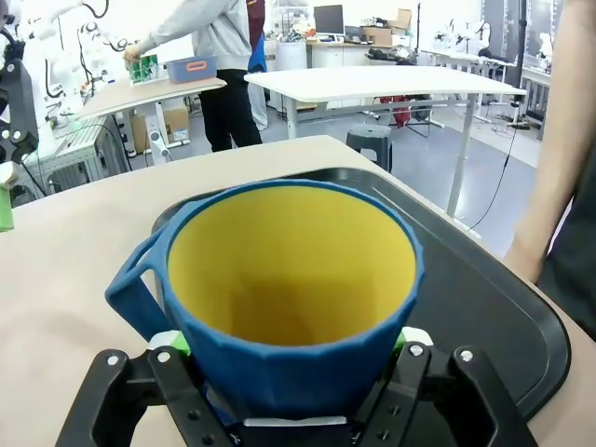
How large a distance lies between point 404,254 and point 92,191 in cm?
47.9

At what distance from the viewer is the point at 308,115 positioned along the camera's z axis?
3.003 m

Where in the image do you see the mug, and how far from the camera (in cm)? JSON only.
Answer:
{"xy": [291, 290], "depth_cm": 14.5}

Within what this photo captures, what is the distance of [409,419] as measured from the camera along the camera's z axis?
0.073m

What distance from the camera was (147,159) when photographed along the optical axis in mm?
2880

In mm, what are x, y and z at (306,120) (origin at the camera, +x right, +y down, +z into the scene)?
(73, -1022, 2996)

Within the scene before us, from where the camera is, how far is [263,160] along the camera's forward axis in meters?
0.481

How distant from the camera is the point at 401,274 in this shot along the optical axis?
0.327 feet

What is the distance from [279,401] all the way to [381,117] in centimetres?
355.7

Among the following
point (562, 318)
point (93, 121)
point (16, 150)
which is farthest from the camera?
point (93, 121)

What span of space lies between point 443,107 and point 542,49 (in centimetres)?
206.3

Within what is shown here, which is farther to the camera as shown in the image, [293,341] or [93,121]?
[93,121]

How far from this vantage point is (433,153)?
275.8 cm

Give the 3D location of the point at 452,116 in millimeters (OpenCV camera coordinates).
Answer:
(1873, -1401, 3668)

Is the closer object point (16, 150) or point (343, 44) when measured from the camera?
point (16, 150)

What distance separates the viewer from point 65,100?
5.303 ft

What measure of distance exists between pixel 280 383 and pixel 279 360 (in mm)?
11

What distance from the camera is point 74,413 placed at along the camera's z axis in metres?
0.069
